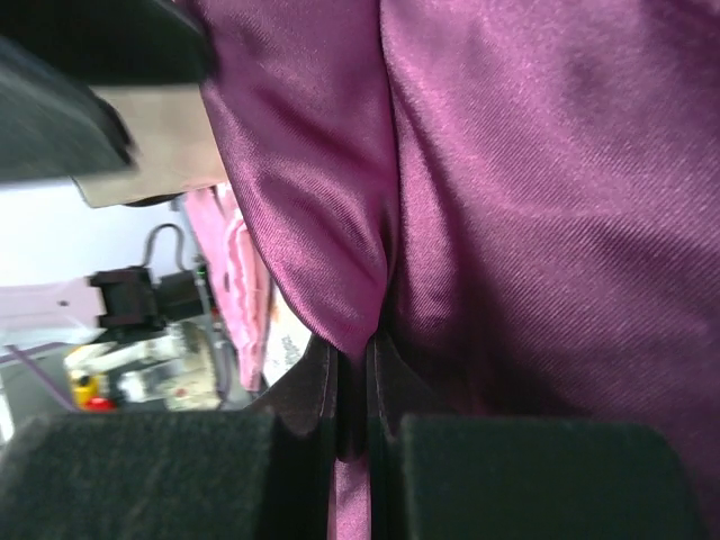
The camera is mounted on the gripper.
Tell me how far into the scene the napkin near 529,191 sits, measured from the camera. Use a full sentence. From where the picture was taken, the napkin near 529,191 is about 8.3 centimetres away.
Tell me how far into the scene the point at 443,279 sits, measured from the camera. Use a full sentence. From where the picture was taken, the point at 443,279 is about 11.3 centimetres away.
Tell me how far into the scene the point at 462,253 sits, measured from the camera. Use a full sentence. From where the picture was taken, the point at 462,253 is about 10.5 centimetres away.
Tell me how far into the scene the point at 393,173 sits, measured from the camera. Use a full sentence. From where the picture was taken, the point at 393,173 is about 11.4 centimetres away.
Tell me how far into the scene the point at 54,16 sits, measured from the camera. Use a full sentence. From where the picture was taken, the point at 54,16 is about 9.4 centimetres away.
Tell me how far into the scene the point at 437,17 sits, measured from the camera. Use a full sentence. From where the picture was taken, the point at 437,17 is about 9.3 centimetres away.
